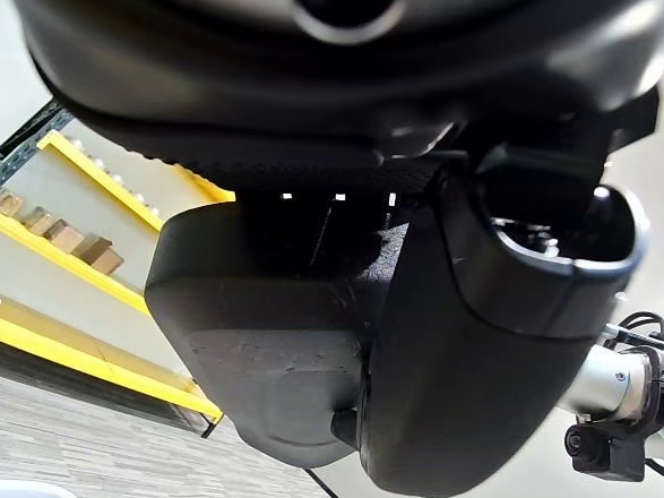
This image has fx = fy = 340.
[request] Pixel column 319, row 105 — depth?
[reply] It's 0.052 m away.
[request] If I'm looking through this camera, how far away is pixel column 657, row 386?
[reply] It's about 0.262 m away.
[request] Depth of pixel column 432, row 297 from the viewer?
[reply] Close to 0.067 m.
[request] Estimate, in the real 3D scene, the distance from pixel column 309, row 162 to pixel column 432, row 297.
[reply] Roughly 0.035 m in a straight line.
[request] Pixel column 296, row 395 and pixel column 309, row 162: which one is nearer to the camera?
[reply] Pixel column 309, row 162 is in front.
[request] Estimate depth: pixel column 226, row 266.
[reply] I'd estimate 0.099 m.
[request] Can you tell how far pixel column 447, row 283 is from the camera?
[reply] Maybe 0.064 m.
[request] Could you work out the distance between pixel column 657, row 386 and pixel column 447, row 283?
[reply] Around 0.328 m, point to point.
